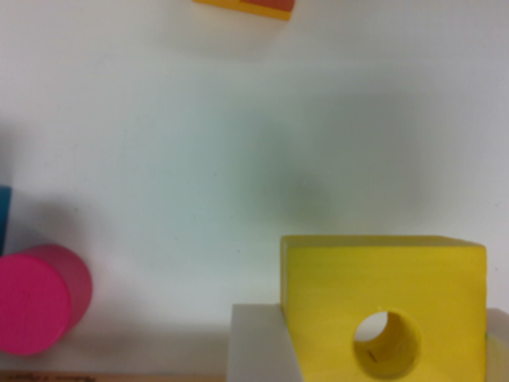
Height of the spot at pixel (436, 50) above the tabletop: 0.0 inches
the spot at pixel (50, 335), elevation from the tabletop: 1.0 inches
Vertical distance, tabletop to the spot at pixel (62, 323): 1.0 inches
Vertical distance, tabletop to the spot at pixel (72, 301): 0.9 inches
